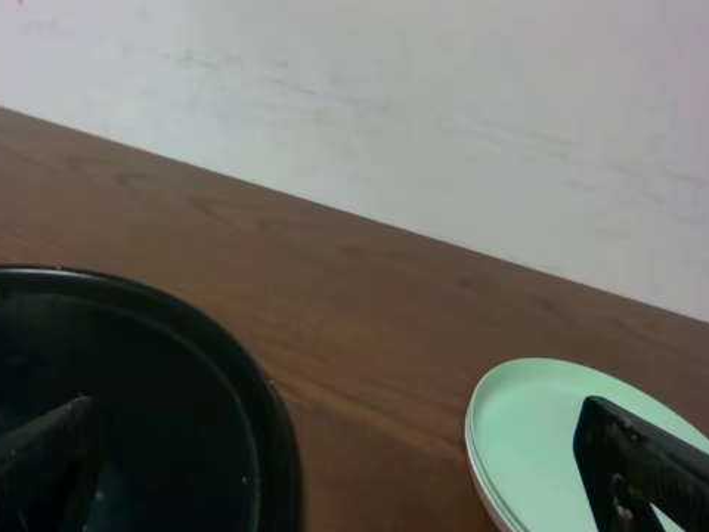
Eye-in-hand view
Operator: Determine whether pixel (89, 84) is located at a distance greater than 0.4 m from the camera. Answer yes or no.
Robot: yes
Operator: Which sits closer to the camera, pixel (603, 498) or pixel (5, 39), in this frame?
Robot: pixel (603, 498)
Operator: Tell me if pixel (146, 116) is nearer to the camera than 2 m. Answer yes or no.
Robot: yes
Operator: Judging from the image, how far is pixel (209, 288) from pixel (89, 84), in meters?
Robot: approximately 0.450 m
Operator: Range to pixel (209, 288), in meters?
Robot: approximately 0.429 m
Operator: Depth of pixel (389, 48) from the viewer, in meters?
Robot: approximately 0.548 m
